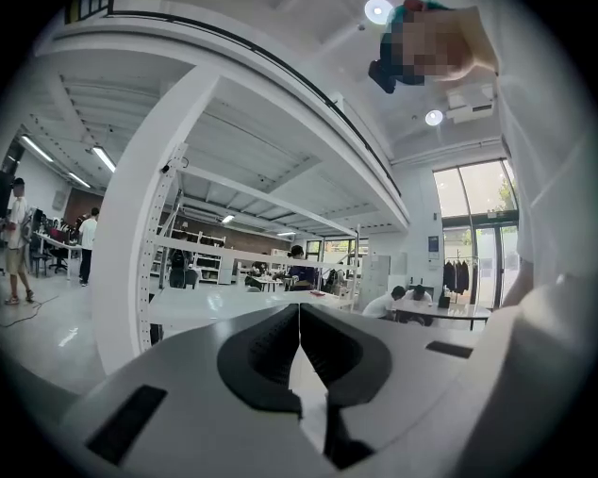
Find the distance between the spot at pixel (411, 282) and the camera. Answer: Maybe 11.4 ft.
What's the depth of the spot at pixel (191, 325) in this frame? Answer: Estimated at 2.0 ft.
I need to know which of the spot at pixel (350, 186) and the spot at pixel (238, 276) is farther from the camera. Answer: That would be the spot at pixel (238, 276).
